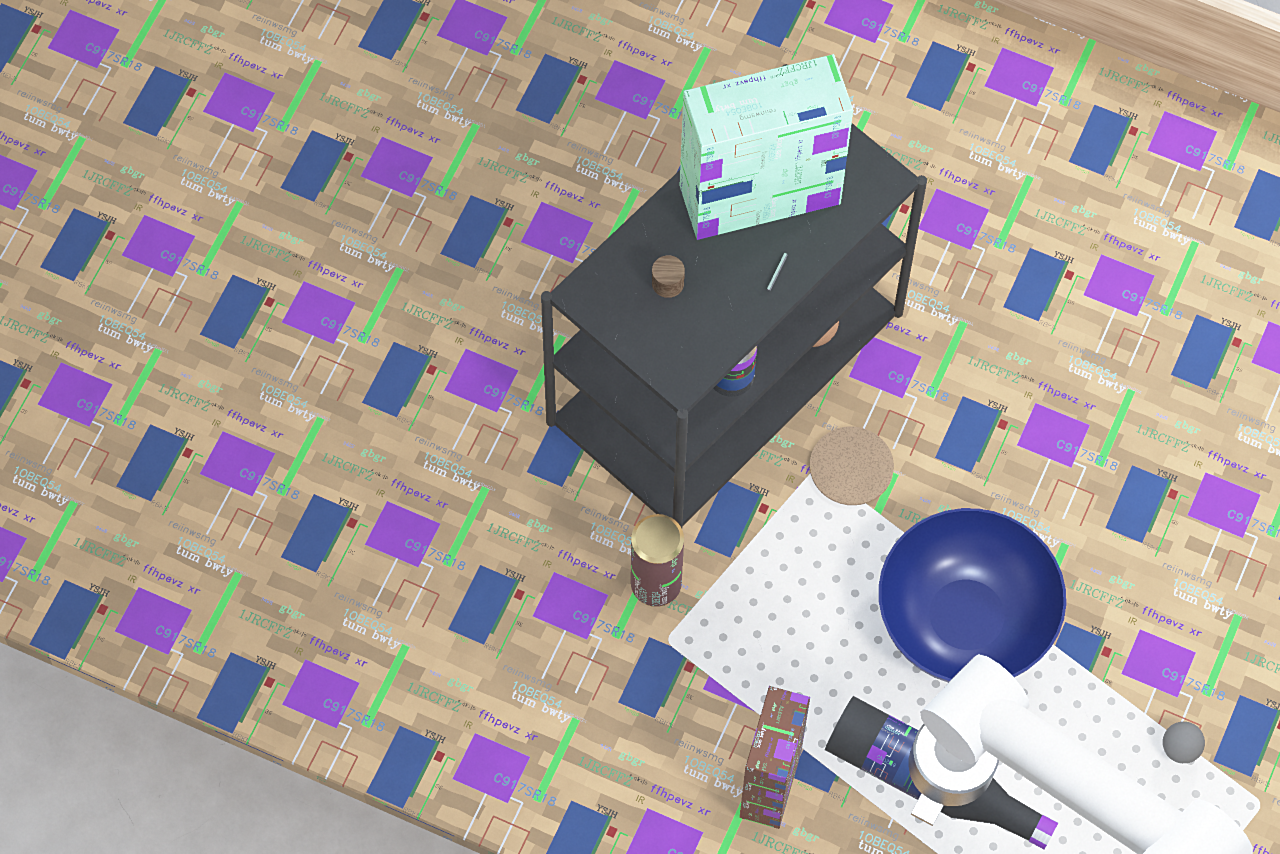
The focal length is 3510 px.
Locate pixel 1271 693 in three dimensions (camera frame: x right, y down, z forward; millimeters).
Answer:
(649, 274, 3612)

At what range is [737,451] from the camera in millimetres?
3702

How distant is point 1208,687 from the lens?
11.859 ft

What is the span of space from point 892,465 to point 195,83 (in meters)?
0.884

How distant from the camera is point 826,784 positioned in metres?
3.570

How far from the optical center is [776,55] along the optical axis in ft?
12.800

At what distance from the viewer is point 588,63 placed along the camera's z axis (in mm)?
3895

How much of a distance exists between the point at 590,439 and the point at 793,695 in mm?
424

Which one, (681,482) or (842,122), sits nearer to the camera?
(842,122)

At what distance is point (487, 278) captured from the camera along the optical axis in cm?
379.1

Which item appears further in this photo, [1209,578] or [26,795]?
[26,795]

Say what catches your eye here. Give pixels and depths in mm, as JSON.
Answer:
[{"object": "coaster", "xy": [851, 466], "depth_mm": 3703}, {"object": "cylinder", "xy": [668, 276], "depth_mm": 3414}]

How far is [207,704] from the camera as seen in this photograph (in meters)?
3.598

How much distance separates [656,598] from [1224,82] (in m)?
0.876

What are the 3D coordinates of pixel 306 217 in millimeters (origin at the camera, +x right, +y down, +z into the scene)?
(-362, -228, 3818)

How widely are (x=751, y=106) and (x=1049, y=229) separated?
62.8cm

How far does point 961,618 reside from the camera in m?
3.637

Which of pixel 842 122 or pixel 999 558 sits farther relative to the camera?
pixel 999 558
